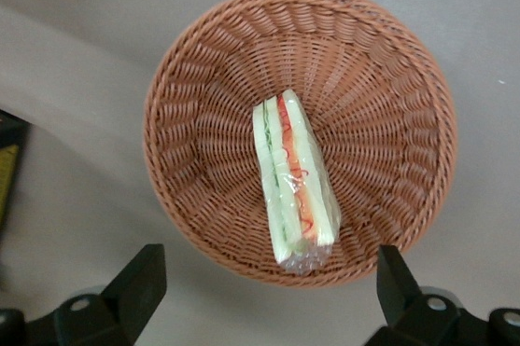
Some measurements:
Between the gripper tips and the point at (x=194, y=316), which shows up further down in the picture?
The point at (x=194, y=316).
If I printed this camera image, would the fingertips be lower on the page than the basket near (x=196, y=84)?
Yes.
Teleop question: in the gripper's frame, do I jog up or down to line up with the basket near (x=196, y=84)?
Up.
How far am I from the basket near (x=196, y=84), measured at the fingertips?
Roughly 24.2 centimetres.
